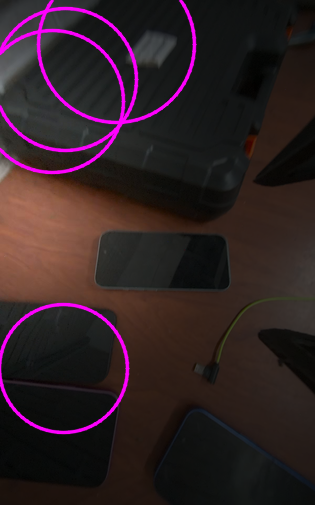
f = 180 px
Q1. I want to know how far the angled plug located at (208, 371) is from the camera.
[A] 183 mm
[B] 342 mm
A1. [A] 183 mm

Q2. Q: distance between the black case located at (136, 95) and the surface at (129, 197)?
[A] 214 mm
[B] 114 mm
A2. [B] 114 mm

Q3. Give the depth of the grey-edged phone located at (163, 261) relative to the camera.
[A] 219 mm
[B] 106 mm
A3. [A] 219 mm

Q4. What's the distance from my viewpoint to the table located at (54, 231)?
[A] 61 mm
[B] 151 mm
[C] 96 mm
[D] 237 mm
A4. [D] 237 mm

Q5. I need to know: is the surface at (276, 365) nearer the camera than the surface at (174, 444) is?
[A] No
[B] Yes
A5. [A] No

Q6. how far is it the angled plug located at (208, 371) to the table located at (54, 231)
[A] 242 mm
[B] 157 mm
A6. [A] 242 mm

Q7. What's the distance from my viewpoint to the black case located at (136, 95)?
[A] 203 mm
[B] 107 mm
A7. [A] 203 mm

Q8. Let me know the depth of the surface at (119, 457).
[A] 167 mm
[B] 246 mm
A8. [A] 167 mm

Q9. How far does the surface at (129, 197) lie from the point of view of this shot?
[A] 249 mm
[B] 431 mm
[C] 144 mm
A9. [A] 249 mm

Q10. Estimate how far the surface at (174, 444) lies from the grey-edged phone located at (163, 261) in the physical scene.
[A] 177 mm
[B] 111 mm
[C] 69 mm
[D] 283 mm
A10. [A] 177 mm

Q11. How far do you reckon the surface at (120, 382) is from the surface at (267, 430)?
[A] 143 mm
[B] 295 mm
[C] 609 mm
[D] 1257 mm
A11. [A] 143 mm

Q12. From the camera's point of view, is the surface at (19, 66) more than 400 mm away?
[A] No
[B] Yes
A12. [A] No

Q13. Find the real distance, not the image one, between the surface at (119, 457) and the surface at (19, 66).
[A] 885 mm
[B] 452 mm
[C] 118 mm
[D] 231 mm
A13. [B] 452 mm

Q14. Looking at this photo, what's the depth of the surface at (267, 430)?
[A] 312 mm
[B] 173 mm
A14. [B] 173 mm

